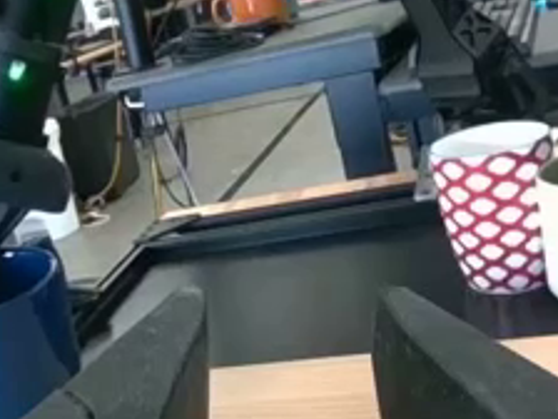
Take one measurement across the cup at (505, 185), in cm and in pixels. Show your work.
True span: about 12.3 cm
Endpoints: (505, 123), (505, 293)
Apparent span = 293 - 123 = 170 px
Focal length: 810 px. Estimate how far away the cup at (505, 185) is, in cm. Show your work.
Depth = focal length * true span / apparent span = 810 * 12.3 / 170 = 58.6 cm
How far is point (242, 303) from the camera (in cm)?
67.4
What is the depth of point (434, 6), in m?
0.661
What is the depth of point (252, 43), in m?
1.239
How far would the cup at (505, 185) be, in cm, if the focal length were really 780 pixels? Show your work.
Depth = focal length * true span / apparent span = 780 * 12.3 / 170 = 56.4 cm
